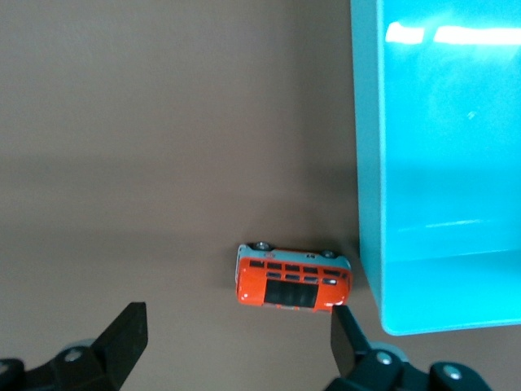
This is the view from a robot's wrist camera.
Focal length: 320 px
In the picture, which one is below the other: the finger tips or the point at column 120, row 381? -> the point at column 120, row 381
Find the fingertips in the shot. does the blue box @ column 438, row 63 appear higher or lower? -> higher
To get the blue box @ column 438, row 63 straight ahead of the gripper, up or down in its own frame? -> up
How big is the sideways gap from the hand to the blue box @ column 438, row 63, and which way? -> right: 0.18 m
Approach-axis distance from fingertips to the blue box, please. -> approximately 0.15 m
